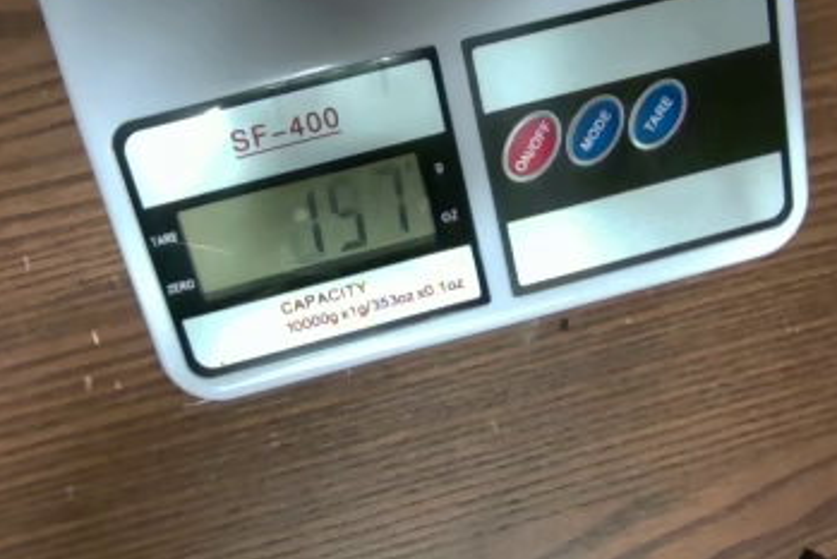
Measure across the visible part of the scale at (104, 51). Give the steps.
Actual span ~ 15.5 cm
Edges: (89, 153), (807, 153)
Apparent span = 807 - 89 = 718 px
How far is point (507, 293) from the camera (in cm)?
17.5
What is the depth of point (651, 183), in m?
0.173
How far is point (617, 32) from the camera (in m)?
0.163
